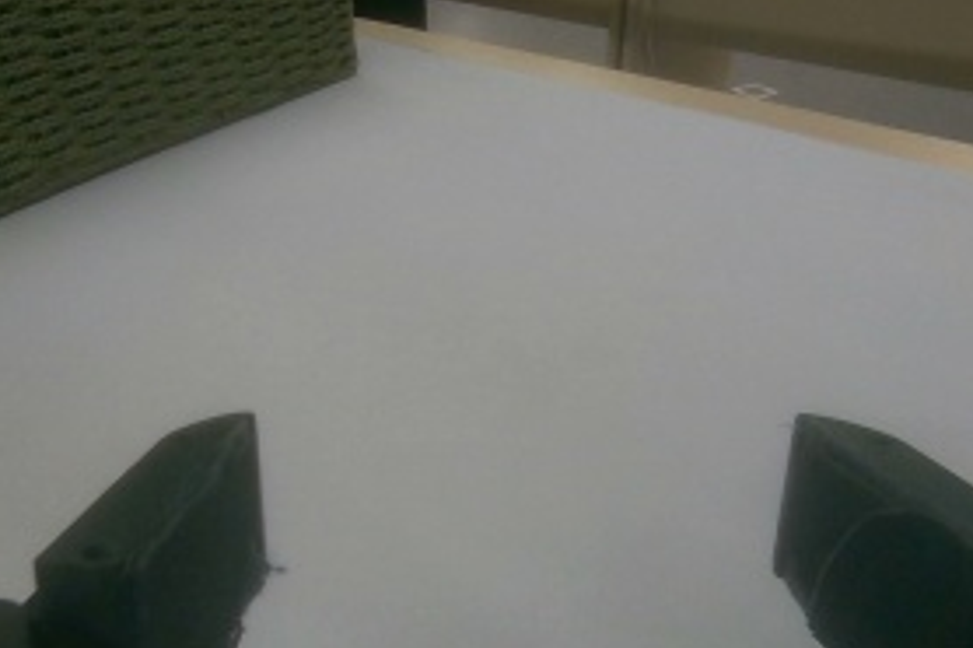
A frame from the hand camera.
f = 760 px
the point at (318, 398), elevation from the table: 0.0 cm
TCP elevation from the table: 8.8 cm
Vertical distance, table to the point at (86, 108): 3.5 cm
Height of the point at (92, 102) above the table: 3.7 cm
